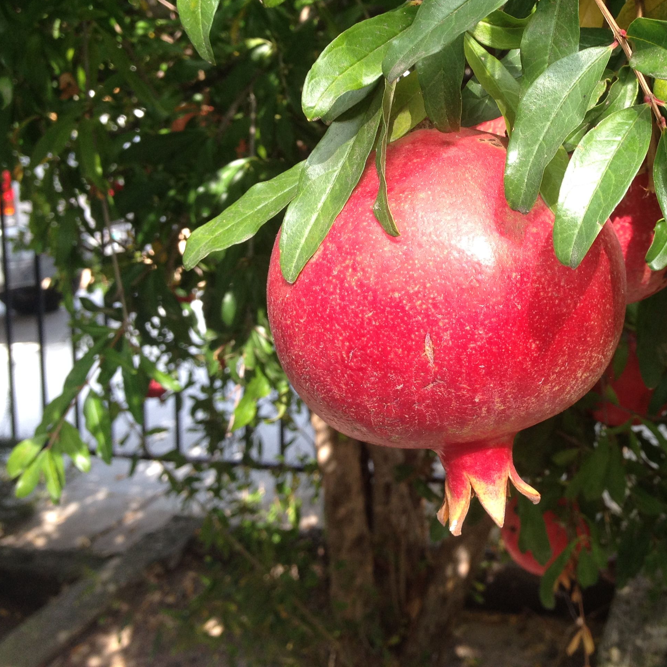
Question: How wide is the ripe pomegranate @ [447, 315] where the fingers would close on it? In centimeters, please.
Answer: 9.3 centimeters

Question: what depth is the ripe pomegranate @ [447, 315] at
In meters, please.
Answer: 0.322 meters

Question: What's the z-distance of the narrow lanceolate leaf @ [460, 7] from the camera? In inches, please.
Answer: 12.4 inches

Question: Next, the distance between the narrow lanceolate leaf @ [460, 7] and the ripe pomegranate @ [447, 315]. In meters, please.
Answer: 0.079 meters

